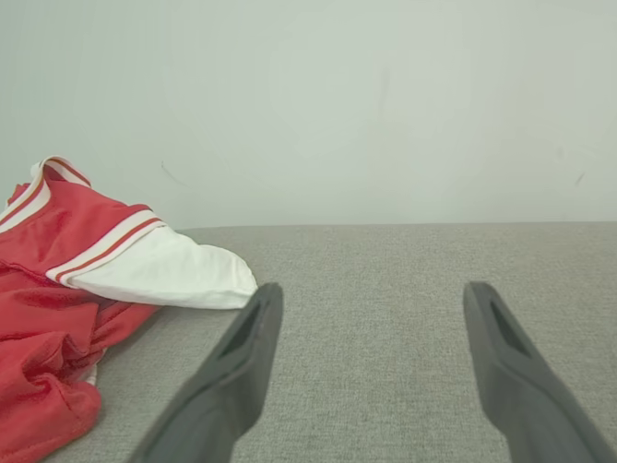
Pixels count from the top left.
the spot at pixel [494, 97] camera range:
58 centimetres.
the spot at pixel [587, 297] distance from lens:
30 centimetres.
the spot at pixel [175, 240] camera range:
38 centimetres.
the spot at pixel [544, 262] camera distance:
36 centimetres.
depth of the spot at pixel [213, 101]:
65 centimetres.
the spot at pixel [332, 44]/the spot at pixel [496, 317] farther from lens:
The spot at pixel [332, 44].
